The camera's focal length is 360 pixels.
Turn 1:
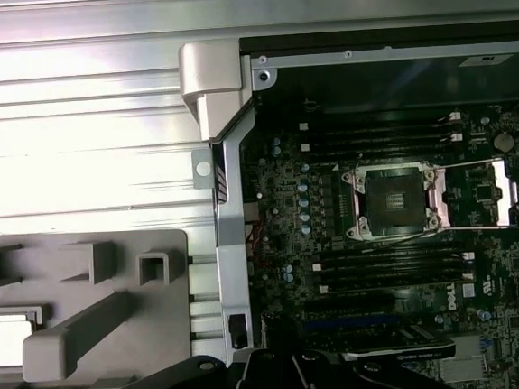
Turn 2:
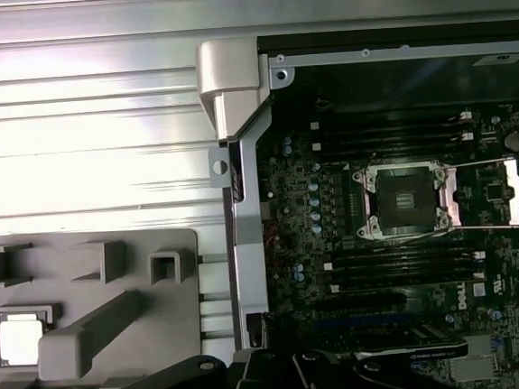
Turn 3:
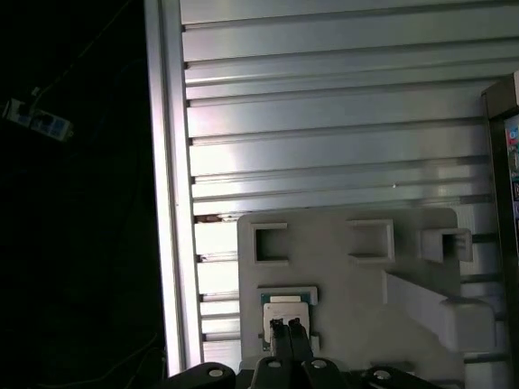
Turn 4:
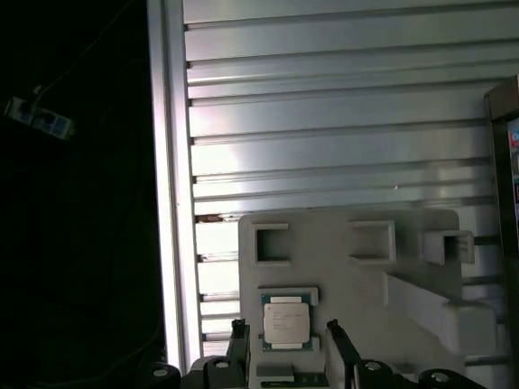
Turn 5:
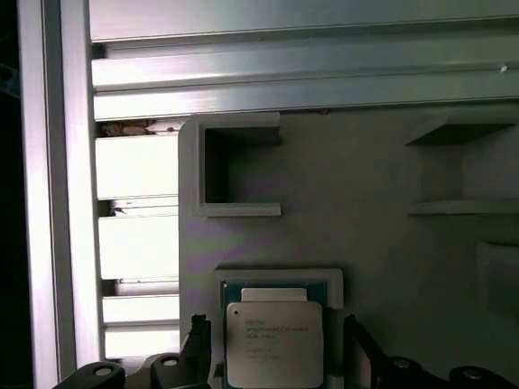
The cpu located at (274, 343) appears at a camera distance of 15.2 centimetres.
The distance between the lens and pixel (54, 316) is 17.5 centimetres.
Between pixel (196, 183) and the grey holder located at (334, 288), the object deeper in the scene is the grey holder located at (334, 288).
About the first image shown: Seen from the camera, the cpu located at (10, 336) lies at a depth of 34.3 centimetres.
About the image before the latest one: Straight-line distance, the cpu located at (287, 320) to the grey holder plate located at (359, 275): 8.3 centimetres.
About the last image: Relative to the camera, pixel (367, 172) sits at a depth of 17.0 centimetres.
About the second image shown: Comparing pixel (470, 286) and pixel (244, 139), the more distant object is pixel (470, 286).
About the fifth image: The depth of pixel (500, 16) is 17.7 centimetres.
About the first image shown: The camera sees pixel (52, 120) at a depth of 37.5 centimetres.
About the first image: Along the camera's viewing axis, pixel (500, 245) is 35.6 centimetres out.
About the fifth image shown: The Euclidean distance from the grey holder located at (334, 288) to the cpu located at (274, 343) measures 3.5 centimetres.
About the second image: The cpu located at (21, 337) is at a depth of 34.3 centimetres.
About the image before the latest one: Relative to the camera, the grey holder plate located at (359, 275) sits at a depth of 34.8 centimetres.
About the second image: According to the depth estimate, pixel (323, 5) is 38.0 centimetres from the camera.
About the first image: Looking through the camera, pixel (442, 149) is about 35.8 centimetres away.
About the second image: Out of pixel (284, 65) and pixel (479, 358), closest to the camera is pixel (284, 65).
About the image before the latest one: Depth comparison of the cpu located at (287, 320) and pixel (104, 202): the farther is pixel (104, 202).
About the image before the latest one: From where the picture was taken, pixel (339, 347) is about 12.2 centimetres away.
